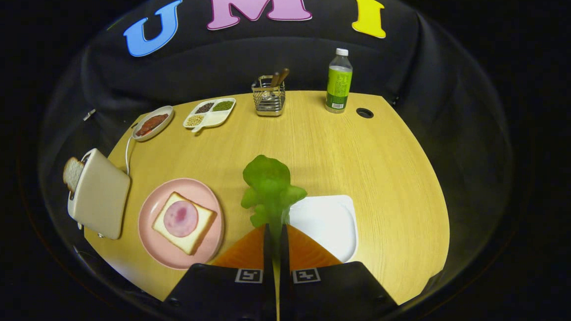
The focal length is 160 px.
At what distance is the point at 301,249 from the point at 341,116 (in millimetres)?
428

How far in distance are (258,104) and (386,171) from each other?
377 mm

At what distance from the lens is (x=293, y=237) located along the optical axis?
11.5 cm

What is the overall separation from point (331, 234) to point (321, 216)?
3.9cm

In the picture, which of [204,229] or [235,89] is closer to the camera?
[204,229]

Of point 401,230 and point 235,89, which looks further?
point 235,89

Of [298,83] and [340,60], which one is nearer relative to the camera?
[340,60]

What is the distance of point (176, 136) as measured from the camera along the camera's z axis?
43.3 centimetres

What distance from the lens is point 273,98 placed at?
0.40 meters

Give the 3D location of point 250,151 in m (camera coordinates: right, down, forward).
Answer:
(-0.078, -0.022, 0.357)

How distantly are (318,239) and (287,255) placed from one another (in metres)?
0.15

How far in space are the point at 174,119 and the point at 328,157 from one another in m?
0.59

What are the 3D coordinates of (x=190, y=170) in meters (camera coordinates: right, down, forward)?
(-0.220, 0.025, 0.331)

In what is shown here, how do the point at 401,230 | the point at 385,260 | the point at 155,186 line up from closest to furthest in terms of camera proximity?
the point at 385,260 → the point at 401,230 → the point at 155,186

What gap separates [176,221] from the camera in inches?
8.38

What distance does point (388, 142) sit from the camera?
0.35 metres

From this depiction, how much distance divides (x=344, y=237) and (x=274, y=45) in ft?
2.20

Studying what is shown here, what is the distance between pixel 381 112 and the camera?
448 millimetres

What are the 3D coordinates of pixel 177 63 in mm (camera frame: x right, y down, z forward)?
(-439, -462, 436)

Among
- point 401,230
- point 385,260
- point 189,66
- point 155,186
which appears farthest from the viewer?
point 189,66

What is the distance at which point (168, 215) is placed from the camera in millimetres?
219

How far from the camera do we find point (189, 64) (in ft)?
1.50

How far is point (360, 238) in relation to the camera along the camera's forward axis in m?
0.21
